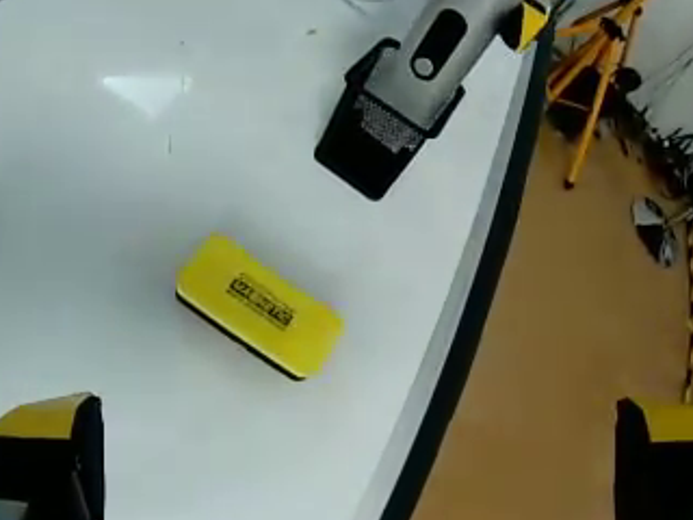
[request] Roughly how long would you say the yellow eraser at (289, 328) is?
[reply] Approximately 106 mm
